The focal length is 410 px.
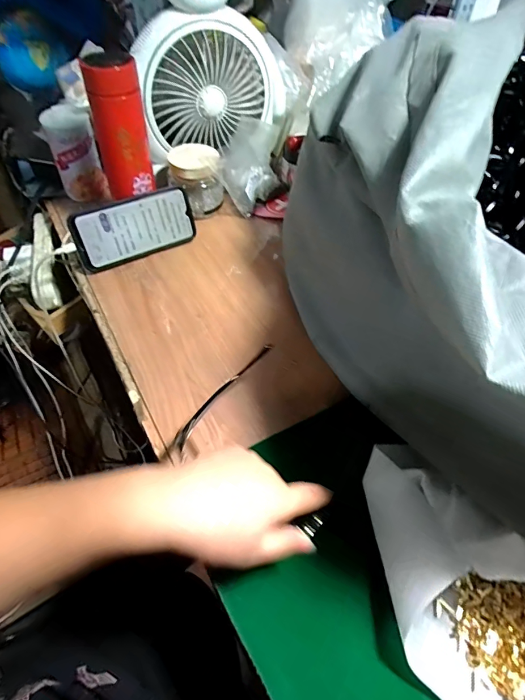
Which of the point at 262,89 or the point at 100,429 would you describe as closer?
the point at 262,89

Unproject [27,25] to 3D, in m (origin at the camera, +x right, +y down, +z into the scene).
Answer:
(-0.407, -0.562, 0.718)

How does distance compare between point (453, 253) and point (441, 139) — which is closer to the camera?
point (453, 253)

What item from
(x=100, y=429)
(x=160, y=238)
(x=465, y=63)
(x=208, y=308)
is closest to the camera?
(x=465, y=63)

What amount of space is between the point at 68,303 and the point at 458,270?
58.5 centimetres

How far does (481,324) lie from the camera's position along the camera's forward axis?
0.22 metres

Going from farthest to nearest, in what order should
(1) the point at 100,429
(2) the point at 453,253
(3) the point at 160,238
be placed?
(1) the point at 100,429, (3) the point at 160,238, (2) the point at 453,253

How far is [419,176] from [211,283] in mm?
338

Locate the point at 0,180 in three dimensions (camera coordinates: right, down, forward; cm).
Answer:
(-57.0, -36.8, 90.2)

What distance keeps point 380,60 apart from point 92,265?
421 mm

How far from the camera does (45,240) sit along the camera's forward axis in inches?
25.56

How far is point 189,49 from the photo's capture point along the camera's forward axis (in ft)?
1.89

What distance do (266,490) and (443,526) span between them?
0.17 m

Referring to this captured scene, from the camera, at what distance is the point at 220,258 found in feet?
1.99

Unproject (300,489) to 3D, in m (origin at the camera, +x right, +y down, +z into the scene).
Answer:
(0.029, 0.105, 0.312)

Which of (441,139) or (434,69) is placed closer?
(441,139)

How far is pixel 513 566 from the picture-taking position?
0.31m

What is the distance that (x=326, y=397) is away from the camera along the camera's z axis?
0.45 metres

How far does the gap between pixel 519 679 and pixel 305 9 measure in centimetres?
90.2

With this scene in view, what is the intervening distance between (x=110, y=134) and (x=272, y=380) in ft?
1.18

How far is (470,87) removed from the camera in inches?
12.46

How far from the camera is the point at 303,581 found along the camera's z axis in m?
0.35

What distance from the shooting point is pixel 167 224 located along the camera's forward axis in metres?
0.59
